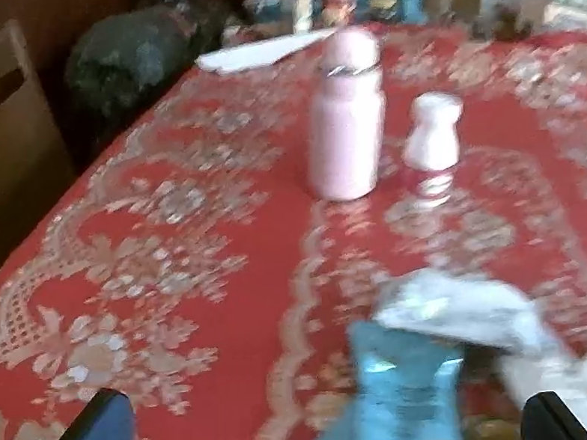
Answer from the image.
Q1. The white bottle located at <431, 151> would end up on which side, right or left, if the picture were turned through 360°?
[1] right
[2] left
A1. 1

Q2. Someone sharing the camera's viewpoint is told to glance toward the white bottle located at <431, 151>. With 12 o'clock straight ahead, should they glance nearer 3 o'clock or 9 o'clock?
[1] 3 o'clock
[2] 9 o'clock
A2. 1

